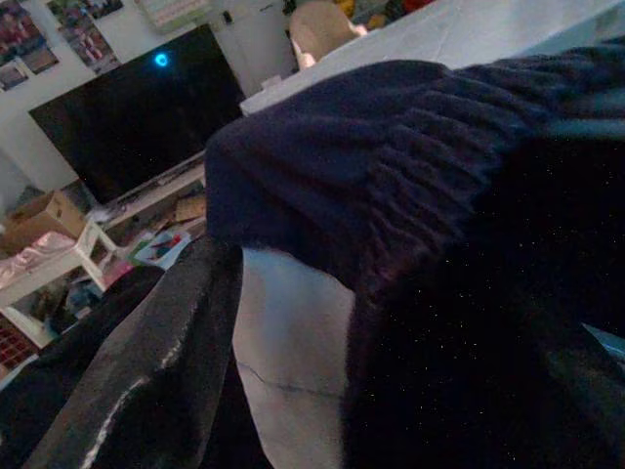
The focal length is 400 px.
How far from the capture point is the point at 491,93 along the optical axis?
0.064 m

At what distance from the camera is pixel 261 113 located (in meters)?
0.099

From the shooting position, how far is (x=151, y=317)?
0.064 metres

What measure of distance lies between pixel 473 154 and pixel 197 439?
0.064m

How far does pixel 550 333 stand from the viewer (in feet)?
0.209

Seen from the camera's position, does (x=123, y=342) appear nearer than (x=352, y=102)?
Yes

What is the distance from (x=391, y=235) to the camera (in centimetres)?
6.9

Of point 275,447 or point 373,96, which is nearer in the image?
point 373,96

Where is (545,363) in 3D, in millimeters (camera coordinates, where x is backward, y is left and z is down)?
(-62, -36, 21)

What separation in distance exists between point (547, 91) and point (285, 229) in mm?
58

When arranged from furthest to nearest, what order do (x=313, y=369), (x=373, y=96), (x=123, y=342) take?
(x=313, y=369) → (x=373, y=96) → (x=123, y=342)

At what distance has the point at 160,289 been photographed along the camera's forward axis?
0.070 meters

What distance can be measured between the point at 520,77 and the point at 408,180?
2.4cm

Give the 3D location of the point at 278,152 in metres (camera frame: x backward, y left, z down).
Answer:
(-0.089, 0.008, -0.018)

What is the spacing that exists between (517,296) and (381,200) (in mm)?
29

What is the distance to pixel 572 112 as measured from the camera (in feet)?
0.200

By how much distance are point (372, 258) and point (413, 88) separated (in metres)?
0.035

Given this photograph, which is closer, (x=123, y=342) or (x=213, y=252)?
(x=123, y=342)

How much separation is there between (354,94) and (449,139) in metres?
0.028

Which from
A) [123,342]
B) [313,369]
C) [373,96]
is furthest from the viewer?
[313,369]

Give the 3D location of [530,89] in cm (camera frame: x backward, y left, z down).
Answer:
(-6.2, -3.4, -2.2)

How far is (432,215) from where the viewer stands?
0.064 metres

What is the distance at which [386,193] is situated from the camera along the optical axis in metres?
0.071
